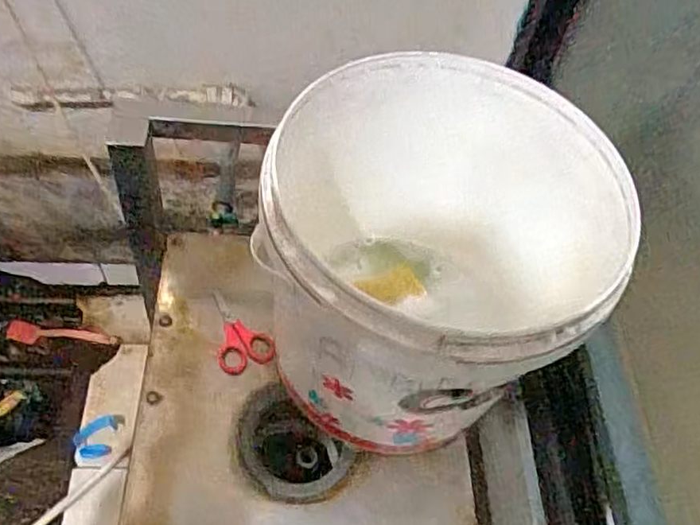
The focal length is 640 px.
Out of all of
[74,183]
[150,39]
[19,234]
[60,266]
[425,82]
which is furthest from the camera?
[60,266]

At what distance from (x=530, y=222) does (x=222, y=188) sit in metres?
0.73

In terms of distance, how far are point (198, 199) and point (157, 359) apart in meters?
0.61

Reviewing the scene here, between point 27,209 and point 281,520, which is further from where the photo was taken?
point 27,209

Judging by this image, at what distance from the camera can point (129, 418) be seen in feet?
4.39

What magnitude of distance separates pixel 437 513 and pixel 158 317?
38.4cm

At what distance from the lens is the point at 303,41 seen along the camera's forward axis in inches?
33.60

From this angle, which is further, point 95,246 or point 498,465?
point 95,246

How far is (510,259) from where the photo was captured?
71.2 cm

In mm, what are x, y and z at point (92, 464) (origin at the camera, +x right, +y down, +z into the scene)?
(-538, 421, 1307)

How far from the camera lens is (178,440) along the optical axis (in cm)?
68.0

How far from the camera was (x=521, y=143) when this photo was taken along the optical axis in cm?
65.4

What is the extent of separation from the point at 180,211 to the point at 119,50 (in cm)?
40.3

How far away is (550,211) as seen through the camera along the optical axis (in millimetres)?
647

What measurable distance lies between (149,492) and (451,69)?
1.703 feet

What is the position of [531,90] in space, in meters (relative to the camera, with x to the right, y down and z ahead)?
(0.171, -0.162, 0.611)

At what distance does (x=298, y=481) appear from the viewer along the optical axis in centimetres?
68.1

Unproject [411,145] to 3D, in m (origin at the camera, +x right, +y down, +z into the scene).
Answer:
(0.066, -0.127, 0.694)

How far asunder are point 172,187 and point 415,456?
78.4 cm

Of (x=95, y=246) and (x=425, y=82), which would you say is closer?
(x=425, y=82)

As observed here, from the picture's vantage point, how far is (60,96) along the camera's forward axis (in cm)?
103.0

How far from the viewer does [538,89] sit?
1.994 feet

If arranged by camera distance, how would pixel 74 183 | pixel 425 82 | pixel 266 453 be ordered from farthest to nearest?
pixel 74 183 → pixel 266 453 → pixel 425 82
